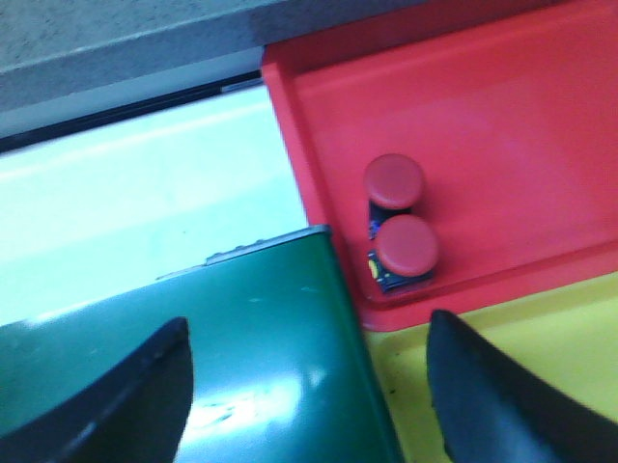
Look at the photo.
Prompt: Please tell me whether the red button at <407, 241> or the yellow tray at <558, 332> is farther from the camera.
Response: Farther: the yellow tray

